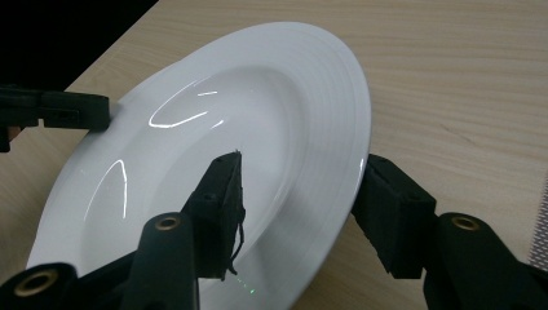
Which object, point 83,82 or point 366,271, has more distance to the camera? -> Point 83,82
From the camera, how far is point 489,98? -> Approx. 176 mm
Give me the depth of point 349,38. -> Approx. 250 mm
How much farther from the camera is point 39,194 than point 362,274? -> Approx. 133 mm
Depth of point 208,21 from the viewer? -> Approx. 357 mm
